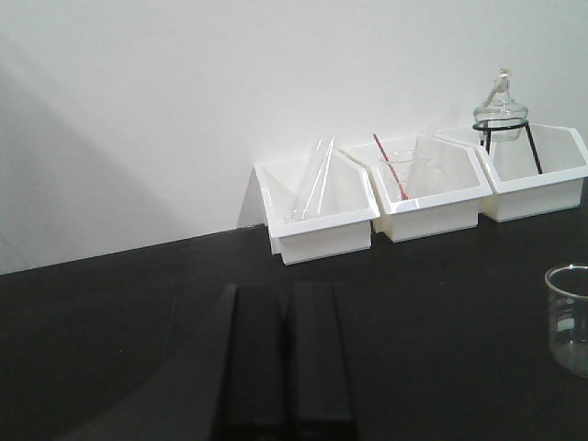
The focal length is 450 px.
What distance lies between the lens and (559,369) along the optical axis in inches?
14.90

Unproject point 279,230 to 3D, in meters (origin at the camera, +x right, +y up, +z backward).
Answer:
(-0.005, -0.041, -0.619)

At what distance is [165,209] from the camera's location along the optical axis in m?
0.826

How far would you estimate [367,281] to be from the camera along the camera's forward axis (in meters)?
0.573

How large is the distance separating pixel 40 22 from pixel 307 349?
0.809 metres

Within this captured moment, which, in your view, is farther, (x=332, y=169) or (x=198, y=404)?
(x=332, y=169)

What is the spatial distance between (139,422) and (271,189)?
2.402ft

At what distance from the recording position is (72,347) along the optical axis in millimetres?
541

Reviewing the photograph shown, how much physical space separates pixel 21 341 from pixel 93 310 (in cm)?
9.0

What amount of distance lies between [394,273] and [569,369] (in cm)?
23.0

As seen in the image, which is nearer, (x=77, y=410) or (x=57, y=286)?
(x=77, y=410)

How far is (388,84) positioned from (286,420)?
2.643 feet

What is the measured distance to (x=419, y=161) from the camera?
2.699 ft

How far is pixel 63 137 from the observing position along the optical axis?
77.3 centimetres

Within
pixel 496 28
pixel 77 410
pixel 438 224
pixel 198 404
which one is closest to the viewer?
pixel 198 404

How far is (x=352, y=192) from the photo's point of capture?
69.4 centimetres

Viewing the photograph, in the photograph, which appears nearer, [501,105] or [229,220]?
[501,105]

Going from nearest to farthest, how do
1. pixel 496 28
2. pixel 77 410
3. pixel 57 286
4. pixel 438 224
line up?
pixel 77 410 → pixel 438 224 → pixel 57 286 → pixel 496 28

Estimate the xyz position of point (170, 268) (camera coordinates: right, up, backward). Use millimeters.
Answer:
(-178, -109, -717)

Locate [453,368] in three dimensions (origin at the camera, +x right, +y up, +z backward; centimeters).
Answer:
(15.0, -14.9, -40.2)

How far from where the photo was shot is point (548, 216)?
66.9 cm

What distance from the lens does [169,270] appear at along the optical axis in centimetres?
71.0

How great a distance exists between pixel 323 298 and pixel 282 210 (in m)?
0.702
